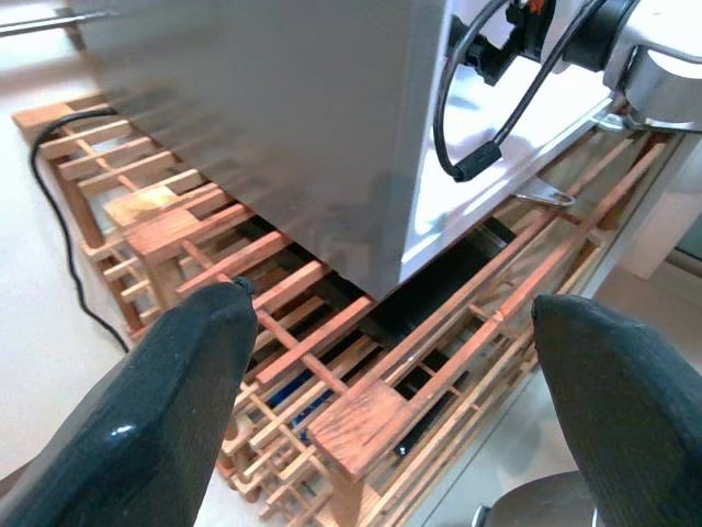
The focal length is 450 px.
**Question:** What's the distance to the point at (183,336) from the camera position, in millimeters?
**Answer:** About 70mm.

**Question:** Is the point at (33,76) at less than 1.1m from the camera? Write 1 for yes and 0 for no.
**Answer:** 1

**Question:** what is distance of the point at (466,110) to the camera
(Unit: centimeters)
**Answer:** The depth is 41.8cm.

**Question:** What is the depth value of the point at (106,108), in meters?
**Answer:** Around 0.475m.

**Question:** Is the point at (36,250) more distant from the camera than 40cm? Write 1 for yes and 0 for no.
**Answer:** 1

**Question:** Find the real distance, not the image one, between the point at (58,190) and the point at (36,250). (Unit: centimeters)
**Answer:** I get 10.0cm.

